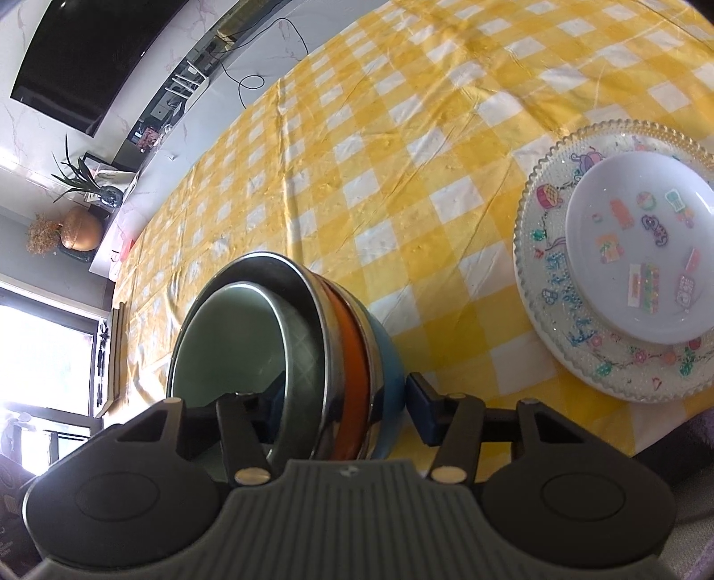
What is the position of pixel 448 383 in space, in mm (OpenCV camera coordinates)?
(52, 44, 170)

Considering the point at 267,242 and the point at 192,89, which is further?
the point at 192,89

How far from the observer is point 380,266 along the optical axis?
219 mm

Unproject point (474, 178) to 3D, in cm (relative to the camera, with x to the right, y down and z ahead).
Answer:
(7.8, -7.8, 19.3)

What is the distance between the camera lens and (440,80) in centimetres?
23.4

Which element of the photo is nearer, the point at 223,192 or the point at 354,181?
the point at 354,181

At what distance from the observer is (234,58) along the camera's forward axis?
43.55 inches

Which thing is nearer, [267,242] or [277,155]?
[267,242]

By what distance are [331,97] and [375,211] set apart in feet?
0.616

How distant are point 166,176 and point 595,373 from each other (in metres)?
1.915

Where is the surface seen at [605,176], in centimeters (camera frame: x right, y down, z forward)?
(12.6, -6.1, 12.1)

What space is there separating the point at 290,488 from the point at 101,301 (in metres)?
2.854

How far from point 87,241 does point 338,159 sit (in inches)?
92.43

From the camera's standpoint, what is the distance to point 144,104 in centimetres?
131.9

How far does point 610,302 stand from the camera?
0.114 meters

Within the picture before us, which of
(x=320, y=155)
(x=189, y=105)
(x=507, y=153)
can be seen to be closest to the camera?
(x=507, y=153)

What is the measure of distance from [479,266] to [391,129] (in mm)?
149

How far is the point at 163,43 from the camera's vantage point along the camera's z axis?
1058 millimetres

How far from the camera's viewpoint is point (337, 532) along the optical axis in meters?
0.042

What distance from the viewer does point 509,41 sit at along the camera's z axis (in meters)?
0.201

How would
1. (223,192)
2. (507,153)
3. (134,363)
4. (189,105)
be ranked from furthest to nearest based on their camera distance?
(189,105) > (134,363) > (223,192) > (507,153)

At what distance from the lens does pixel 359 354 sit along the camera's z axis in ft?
0.374

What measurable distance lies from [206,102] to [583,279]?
5.298 feet
